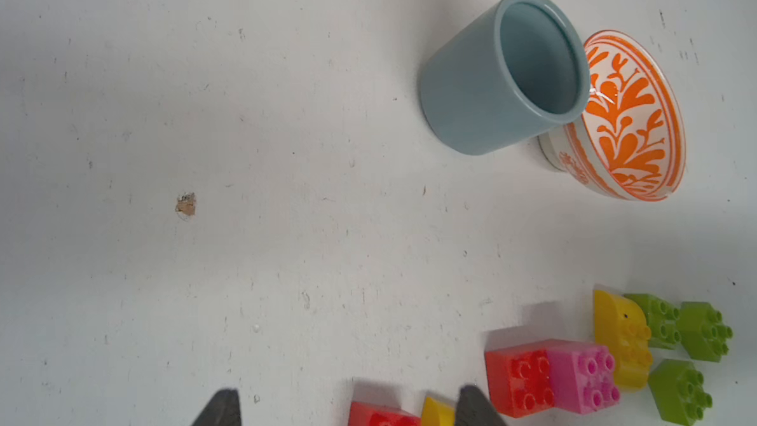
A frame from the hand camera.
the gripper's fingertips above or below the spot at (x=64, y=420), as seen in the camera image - above
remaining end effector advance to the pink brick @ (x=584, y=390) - 10.3 centimetres
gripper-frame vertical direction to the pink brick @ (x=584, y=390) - down
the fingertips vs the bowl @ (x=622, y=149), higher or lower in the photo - lower
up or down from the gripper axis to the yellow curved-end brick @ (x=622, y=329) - down
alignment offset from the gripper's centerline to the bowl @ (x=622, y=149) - 23.2 centimetres to the right; 5.9 centimetres down
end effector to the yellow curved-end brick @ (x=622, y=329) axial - 15.7 centimetres
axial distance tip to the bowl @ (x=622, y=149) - 24.2 centimetres
